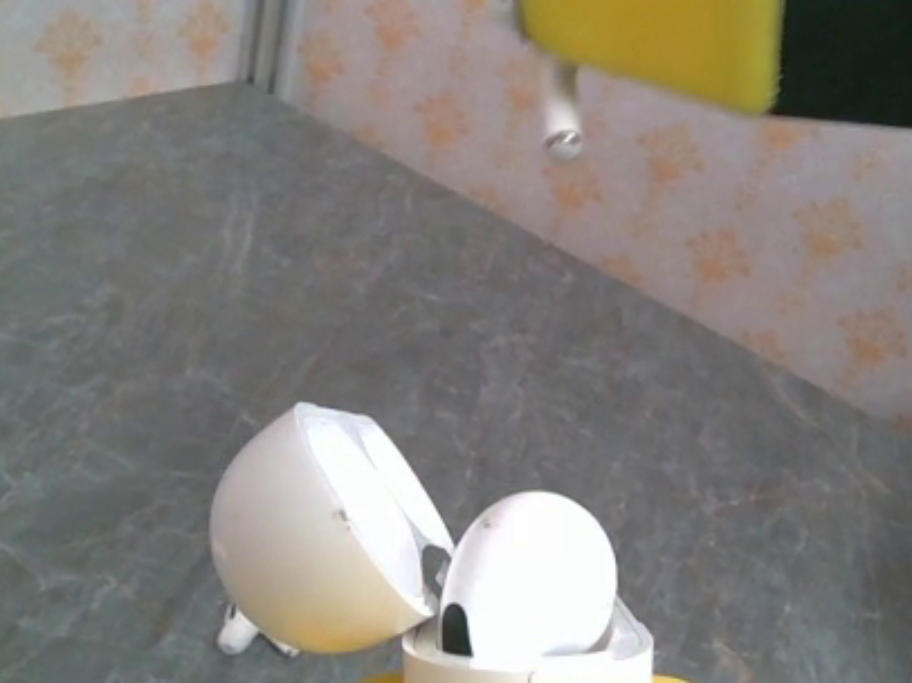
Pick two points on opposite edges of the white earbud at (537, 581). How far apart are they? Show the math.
Real size ≈ 1.4 cm
Opposite edges: (448, 575), (614, 587)
Size in the image = √((614 − 448)² + (587 − 575)²) = 166 px
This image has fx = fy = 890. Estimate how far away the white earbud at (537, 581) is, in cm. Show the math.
Depth = focal length × real size / size in the image = 890 × 1.4 / 166 = 7.5 cm
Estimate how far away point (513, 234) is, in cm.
73.7
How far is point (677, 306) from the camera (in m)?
0.78
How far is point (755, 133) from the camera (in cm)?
68.8
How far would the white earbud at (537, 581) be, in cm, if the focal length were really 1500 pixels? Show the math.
Depth = focal length × real size / size in the image = 1500 × 1.4 / 166 = 12.7 cm
